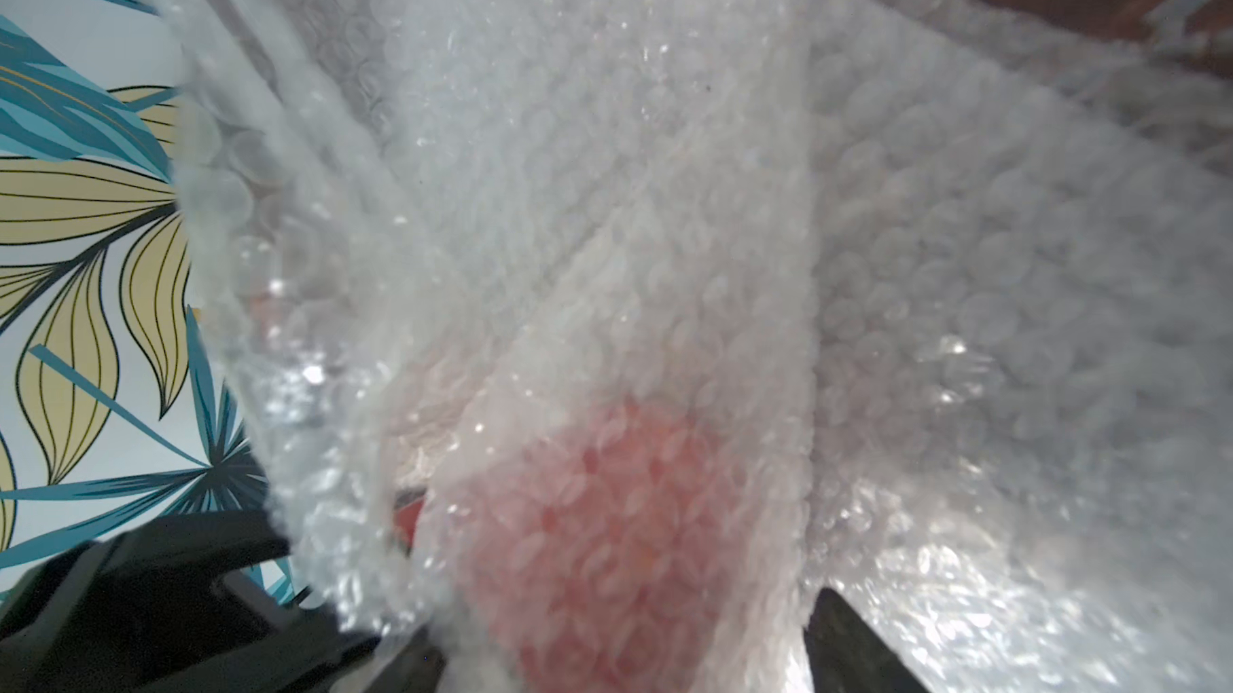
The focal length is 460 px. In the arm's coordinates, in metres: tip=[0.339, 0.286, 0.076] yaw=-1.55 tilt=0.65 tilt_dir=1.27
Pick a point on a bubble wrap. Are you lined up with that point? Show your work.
Bubble wrap: at (1057, 520)
Spot straight below the gripper: (750, 489)
Error right in the picture ≈ 0.066 m
Error up in the picture ≈ 0.017 m, ignoring height (the point only appears below the landing spot because of the viewpoint)
Picture right, in the arm's axes = (cos(yaw), sin(yaw)) = (cos(-1.55), sin(-1.55)) = (0.021, -1.000)
Picture up, in the arm's axes = (-sin(yaw), cos(yaw)) = (1.000, 0.021)
Move = error right × picture right + error up × picture up = 0.066 × (0.021, -1.000) + 0.017 × (1.000, 0.021) = (0.018, -0.066) m
New position = tip + move = (0.339, 0.286) + (0.018, -0.066) = (0.357, 0.220) m
Distance to move = √(0.018² + (-0.066)²) = 0.068 m
Lined up (within 0.02 m)? 0.068 ≥ 0.02, so no
